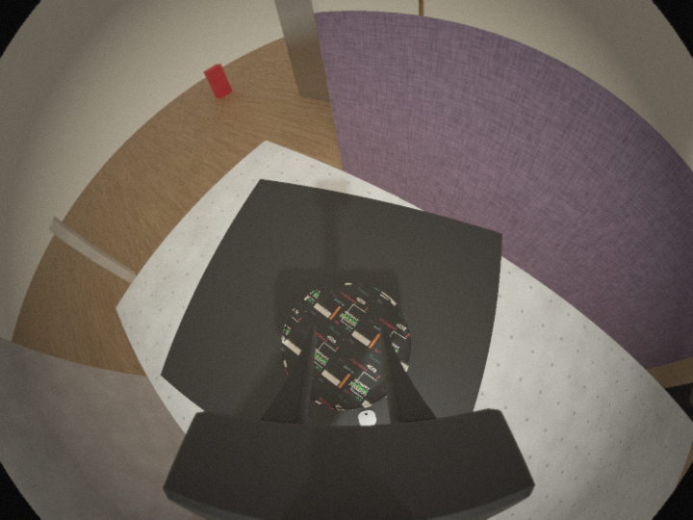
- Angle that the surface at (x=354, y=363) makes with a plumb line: 90°
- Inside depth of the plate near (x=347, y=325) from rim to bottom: 1.0 cm
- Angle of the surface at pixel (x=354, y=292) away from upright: 68°
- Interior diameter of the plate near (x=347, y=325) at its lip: 17.1 cm
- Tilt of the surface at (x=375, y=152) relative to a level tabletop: 90°
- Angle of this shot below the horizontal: 63°
